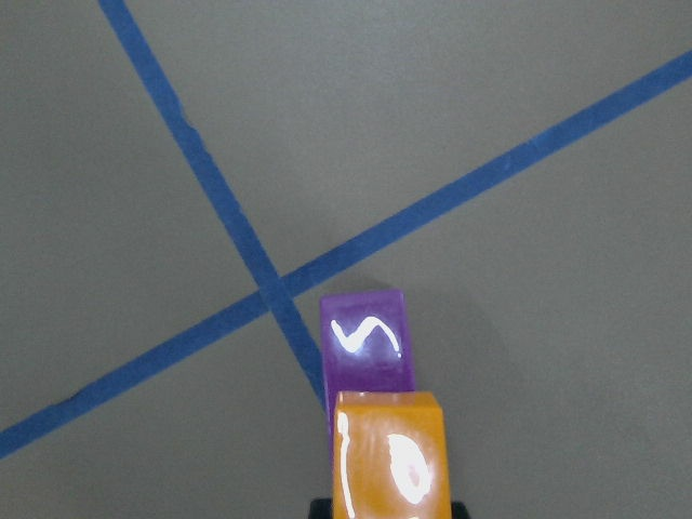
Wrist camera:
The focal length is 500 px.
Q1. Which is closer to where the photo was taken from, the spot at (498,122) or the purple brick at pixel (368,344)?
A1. The purple brick at pixel (368,344).

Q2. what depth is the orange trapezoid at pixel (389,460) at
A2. Approximately 13.9 cm.

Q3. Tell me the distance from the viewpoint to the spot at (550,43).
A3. Approximately 20.7 cm.

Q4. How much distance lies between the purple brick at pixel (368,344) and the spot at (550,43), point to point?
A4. Approximately 14.6 cm.

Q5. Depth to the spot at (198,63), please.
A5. Approximately 21.3 cm.

